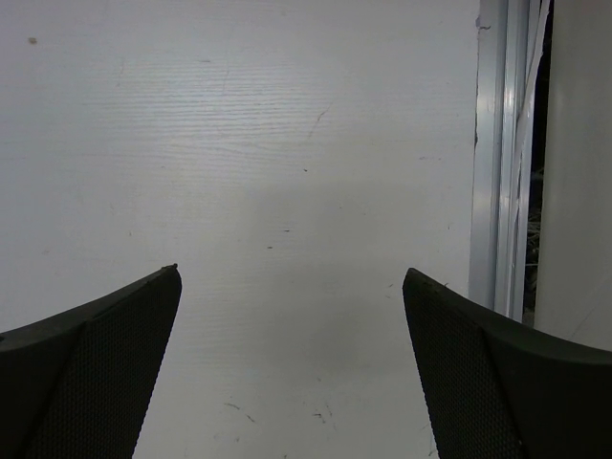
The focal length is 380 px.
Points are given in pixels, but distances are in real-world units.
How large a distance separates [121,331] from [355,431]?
33.8cm

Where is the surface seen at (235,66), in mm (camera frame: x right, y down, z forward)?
(-61, -147, 324)

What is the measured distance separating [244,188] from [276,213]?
0.037 meters

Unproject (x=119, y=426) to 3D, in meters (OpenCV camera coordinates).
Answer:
(-0.052, 0.053, 0.102)

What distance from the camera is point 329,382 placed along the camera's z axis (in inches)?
14.48

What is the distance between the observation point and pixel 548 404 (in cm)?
6.1

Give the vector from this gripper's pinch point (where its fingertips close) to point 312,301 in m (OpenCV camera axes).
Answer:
(0.012, 0.046, 0.206)

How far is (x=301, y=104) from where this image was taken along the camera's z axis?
331 mm

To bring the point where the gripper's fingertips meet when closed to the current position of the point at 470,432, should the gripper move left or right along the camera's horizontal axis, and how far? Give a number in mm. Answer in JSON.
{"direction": "right", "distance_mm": 46}

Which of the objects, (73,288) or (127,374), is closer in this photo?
(127,374)

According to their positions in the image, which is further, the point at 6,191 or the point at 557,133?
the point at 557,133

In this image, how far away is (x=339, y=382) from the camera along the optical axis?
368 millimetres

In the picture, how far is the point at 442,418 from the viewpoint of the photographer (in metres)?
0.107

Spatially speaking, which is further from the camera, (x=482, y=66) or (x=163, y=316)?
(x=482, y=66)

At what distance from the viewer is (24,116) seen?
0.321 metres

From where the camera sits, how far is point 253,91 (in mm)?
328

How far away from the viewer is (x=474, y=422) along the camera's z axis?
8.7 cm

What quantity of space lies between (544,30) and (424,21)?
5.35 inches

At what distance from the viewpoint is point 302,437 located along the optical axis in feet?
1.228

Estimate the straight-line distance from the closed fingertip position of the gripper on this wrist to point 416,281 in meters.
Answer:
0.048

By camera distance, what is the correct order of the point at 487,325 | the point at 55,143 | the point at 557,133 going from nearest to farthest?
the point at 487,325 → the point at 55,143 → the point at 557,133

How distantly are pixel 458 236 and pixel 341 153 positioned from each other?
0.137 m

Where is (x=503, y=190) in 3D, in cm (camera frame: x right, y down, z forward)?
(19.6, -4.4, 37.0)

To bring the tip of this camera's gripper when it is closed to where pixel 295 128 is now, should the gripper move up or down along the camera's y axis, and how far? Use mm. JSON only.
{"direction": "up", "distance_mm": 112}

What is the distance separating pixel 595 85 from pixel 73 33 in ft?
1.513

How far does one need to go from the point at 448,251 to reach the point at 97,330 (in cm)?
32.5

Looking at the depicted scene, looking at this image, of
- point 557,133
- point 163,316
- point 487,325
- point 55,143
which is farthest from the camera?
point 557,133
